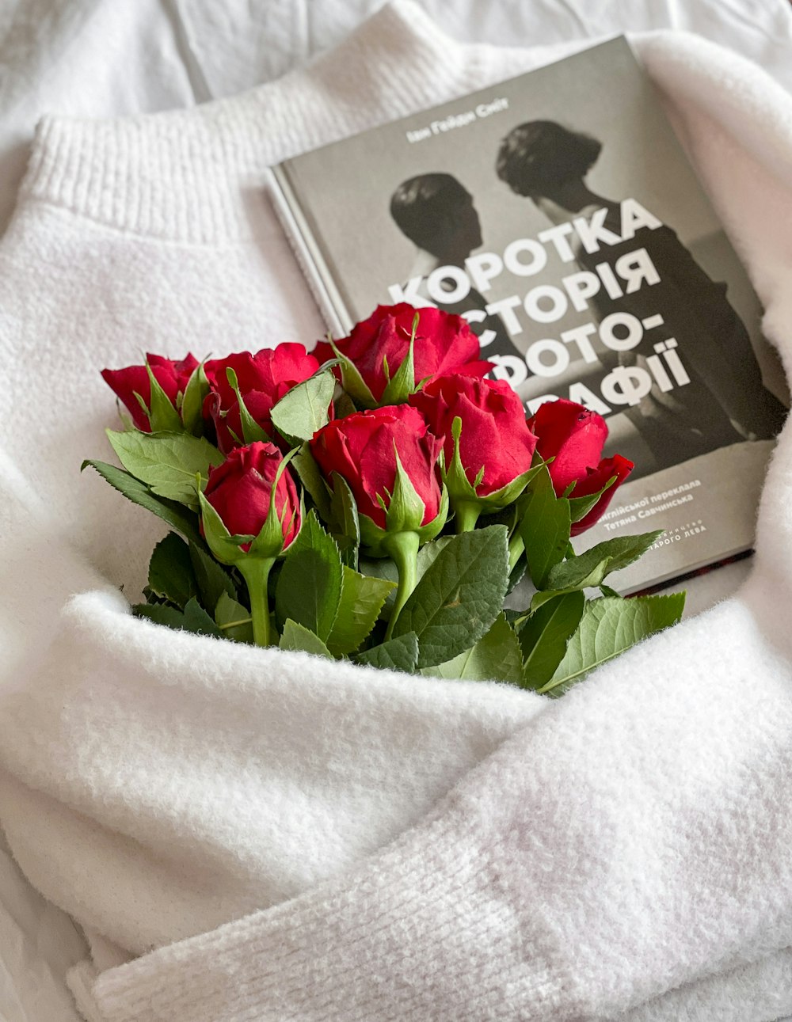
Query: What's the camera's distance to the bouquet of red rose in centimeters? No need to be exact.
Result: 46 cm
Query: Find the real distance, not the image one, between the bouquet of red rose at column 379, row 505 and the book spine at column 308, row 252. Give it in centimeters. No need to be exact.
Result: 25 cm
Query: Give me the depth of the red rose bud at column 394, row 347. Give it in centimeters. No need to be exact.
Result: 49 cm
